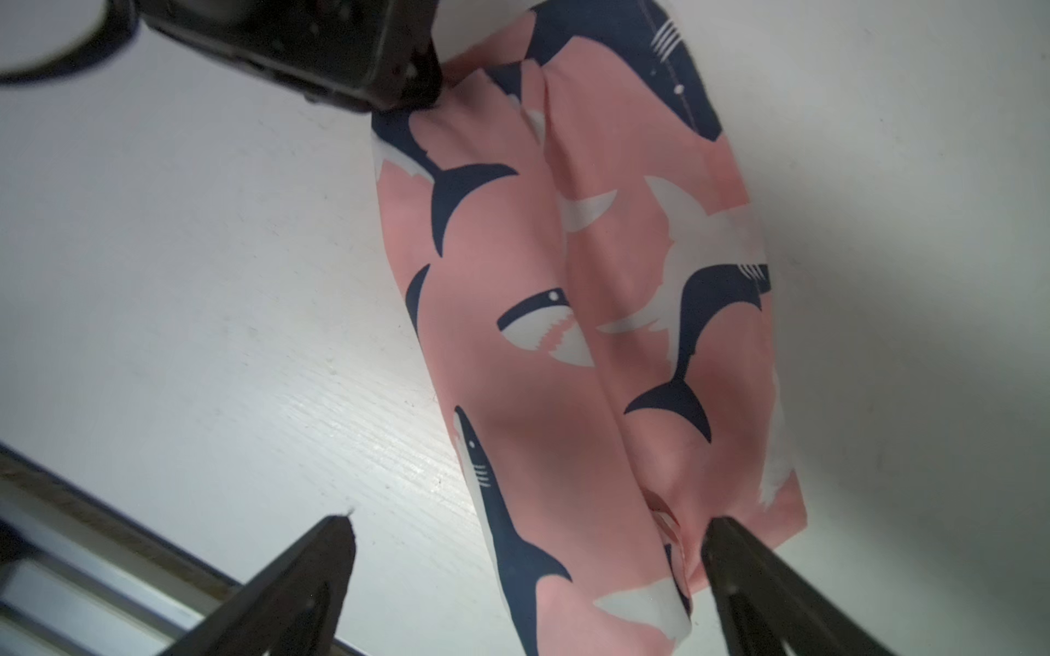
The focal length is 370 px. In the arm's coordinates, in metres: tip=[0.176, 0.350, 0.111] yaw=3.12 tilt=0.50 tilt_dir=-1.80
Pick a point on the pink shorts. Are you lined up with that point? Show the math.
Pink shorts: at (569, 318)
Spot straight below the gripper: (513, 464)
Gap right in the picture ~ 0.021 m
Gap up in the picture ~ 0.053 m
Picture right, in the arm's axes = (cos(yaw), sin(yaw)) = (cos(3.12), sin(3.12)) = (-1.000, 0.022)
Picture up, in the arm's axes = (-sin(yaw), cos(yaw)) = (-0.022, -1.000)
Move = gap right * picture right + gap up * picture up = 0.021 * (-1.000, 0.022) + 0.053 * (-0.022, -1.000) = (-0.022, -0.053) m
Goal = tip + move = (0.176, 0.350) + (-0.022, -0.053) = (0.154, 0.297) m
Length of the move = sqrt((-0.022)**2 + (-0.053)**2) = 0.057 m
Lined up (within 0.02 m)? 0.057 >= 0.02, so no
